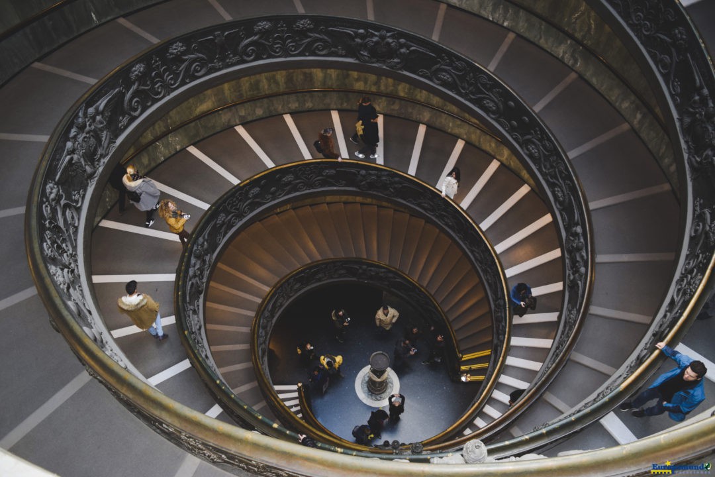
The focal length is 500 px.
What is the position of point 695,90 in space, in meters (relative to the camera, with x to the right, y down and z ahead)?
(4.67, -2.05, 6.87)

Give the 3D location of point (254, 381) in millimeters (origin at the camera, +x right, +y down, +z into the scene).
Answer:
(-2347, 3267, 11320)

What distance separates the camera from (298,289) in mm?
13570

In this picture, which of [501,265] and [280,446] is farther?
[501,265]

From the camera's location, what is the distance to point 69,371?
4926mm

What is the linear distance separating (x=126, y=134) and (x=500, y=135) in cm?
729

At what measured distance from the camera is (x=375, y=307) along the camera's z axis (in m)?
15.6

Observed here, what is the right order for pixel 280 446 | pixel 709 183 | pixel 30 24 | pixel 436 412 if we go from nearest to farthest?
pixel 280 446 < pixel 709 183 < pixel 30 24 < pixel 436 412

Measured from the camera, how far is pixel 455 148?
13.1 m

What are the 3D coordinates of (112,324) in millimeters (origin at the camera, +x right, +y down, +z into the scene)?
(-4202, 1480, 8508)

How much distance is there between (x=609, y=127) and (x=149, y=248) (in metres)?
9.44

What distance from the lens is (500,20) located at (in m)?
11.2

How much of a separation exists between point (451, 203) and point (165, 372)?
7008 mm

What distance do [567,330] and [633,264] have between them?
1.58 meters

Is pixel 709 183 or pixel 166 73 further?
pixel 166 73

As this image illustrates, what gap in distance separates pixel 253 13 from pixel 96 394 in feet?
28.2

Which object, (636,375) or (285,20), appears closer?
(636,375)

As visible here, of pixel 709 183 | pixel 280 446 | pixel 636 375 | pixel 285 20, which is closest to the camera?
pixel 280 446

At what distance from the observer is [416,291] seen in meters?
13.7

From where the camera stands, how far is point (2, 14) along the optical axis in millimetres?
8320

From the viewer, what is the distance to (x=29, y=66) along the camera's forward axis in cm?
873

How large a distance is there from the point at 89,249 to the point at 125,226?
290cm

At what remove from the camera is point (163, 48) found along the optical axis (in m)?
9.07
